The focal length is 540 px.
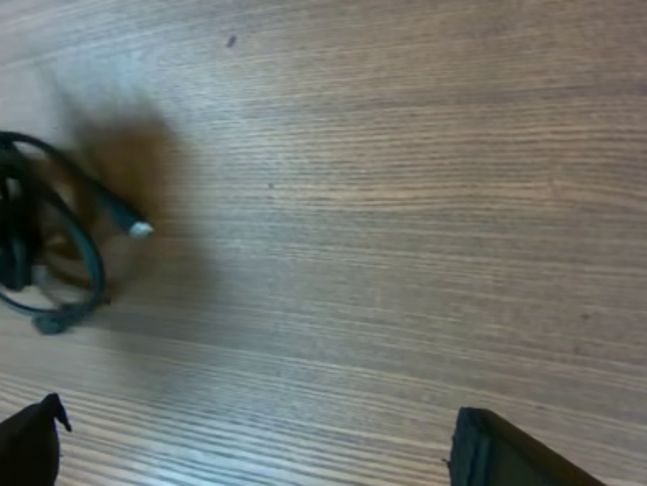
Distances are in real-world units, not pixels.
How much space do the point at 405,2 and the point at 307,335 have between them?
17.8 cm

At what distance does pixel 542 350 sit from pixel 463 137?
0.105 m

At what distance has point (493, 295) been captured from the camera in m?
0.264

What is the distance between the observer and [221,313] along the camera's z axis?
313 millimetres

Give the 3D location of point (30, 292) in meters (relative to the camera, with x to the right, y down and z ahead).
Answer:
(-0.212, 0.036, 0.366)

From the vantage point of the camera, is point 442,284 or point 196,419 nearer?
point 442,284

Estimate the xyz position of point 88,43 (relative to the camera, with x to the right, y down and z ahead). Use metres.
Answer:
(-0.154, -0.130, 0.332)

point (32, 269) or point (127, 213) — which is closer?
point (127, 213)

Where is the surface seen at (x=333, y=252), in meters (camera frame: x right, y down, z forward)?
(0.005, 0.005, 0.288)

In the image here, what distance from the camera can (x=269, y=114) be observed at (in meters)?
0.294

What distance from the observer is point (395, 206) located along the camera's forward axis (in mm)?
275

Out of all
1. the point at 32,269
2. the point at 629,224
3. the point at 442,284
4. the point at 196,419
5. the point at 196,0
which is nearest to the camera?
the point at 629,224

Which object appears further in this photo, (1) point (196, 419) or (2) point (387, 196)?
(1) point (196, 419)

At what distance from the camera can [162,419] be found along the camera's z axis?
0.334 meters

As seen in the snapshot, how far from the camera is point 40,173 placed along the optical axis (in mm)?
351

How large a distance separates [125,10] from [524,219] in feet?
0.858

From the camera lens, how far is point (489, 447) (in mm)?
88

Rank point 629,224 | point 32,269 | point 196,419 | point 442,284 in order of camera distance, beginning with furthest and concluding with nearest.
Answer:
point 32,269 > point 196,419 > point 442,284 > point 629,224

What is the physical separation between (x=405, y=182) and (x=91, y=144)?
8.13 inches

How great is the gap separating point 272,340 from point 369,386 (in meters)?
0.059

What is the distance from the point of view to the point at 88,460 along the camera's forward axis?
14.11 inches

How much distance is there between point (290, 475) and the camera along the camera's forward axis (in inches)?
12.06

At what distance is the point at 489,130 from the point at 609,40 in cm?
5.9
